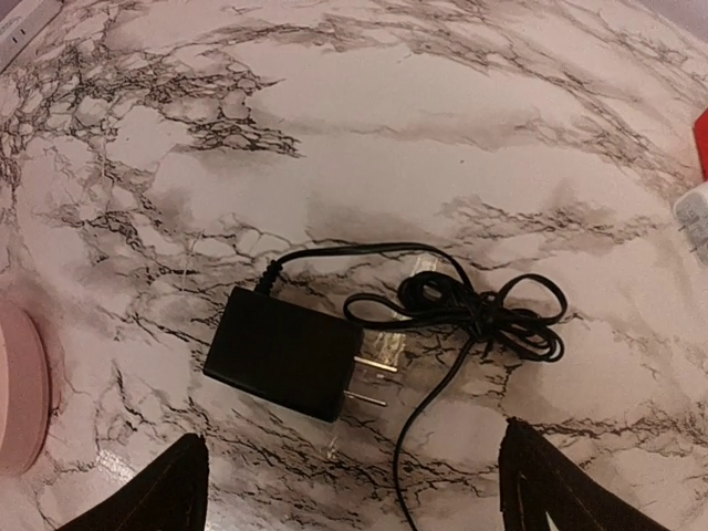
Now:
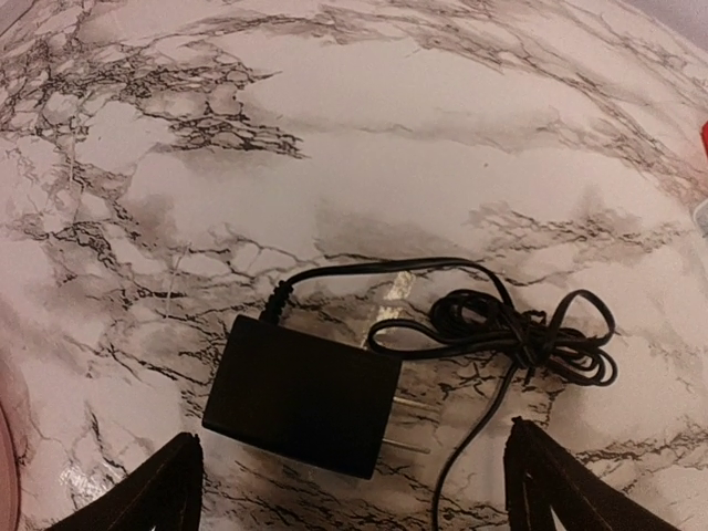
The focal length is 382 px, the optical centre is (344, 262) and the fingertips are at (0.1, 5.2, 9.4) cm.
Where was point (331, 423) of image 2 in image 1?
[303, 375]
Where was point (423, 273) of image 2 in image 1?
[396, 257]
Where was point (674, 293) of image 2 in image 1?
[644, 283]
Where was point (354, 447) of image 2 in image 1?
[321, 396]
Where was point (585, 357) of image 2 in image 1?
[536, 335]
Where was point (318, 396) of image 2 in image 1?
[294, 352]
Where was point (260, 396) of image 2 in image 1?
[248, 351]
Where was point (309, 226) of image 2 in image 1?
[301, 215]
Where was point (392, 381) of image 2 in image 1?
[353, 342]
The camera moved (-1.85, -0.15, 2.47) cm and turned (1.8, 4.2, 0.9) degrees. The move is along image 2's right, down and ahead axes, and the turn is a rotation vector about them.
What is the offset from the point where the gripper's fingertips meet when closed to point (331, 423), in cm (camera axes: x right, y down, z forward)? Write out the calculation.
Same point in image 1: (303, 375)
Lens distortion: small
Without the rotation = (303, 375) rotated by (-1.8, -4.2, -0.9) degrees = (276, 390)
Disparity in x = 276 − 331 = -55 px
Pixels from centre = 276 − 344 = -68 px
Depth = (focal length × move right − pixels from centre × move ahead) ÷ disparity = (382 × (-1.85) − (-68) × 2.47) ÷ (-55) = (-706.7 − (-167.96)) ÷ (-55) = -538.74 ÷ (-55) = 9.8 cm
Right of the camera ≈ -0.3 cm
Down from the camera ≈ 4.4 cm
From the fingertips = (right, down, depth) − fingertips = (-0.3, 4.4, 9.8) − (0.1, 5.2, 9.4) = (-0.4, -0.8, 0.4) cm
Between the fingers? maybe
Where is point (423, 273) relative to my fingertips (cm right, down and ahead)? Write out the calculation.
Same point in image 1: (396, 257)
Lens distortion: small
Without the rotation = (396, 257) rotated by (-1.8, -4.2, -0.9) degrees = (368, 268)
Disparity in x = 368 − 423 = -55 px
Pixels from centre = 368 − 344 = 24 px
Depth = (focal length × move right − pixels from centre × move ahead) ÷ disparity = (382 × (-1.85) − 24 × 2.47) ÷ (-55) = (-706.7 − 59.28) ÷ (-55) = -765.98 ÷ (-55) = 13.9 cm
Right of the camera = (x − centre x) × depth ÷ focal length = (423 − 344) × 13.9 ÷ 382 = 2.9 cm
Down from the camera = (y − centre y) × depth ÷ focal length = (273 − 262) × 13.9 ÷ 382 = 0.4 cm
From the fingertips = (right, down, depth) − fingertips = (2.9, 0.4, 13.9) − (0.1, 5.2, 9.4) = (2.8, -4.8, 4.5) cm
Between the fingers? no
